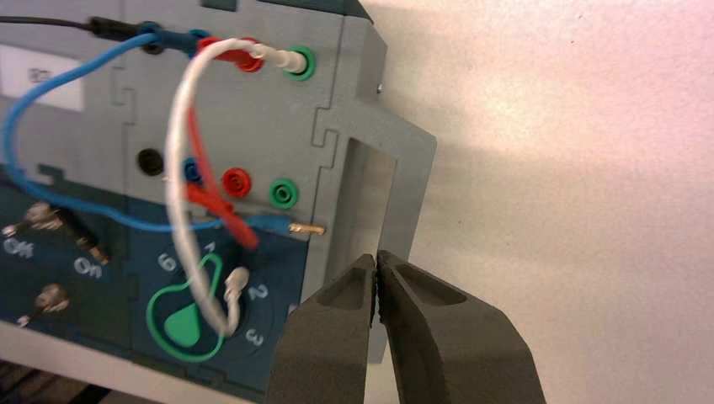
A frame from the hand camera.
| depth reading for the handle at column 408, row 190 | 15.7 cm |
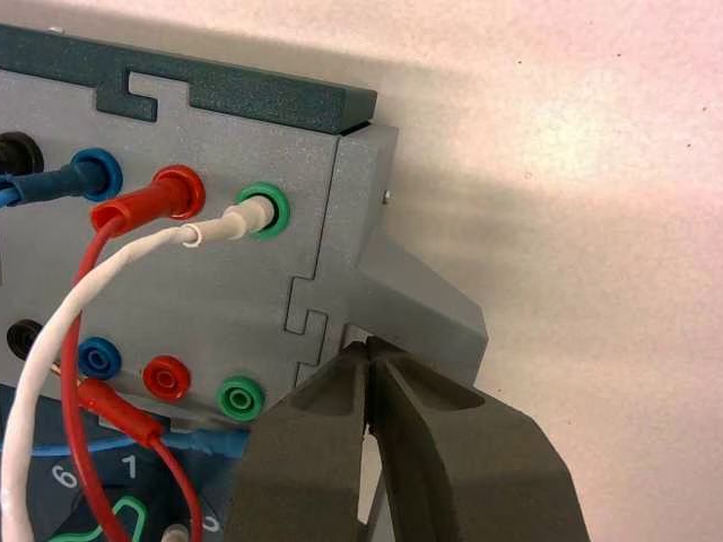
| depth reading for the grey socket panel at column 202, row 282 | 13.1 cm |
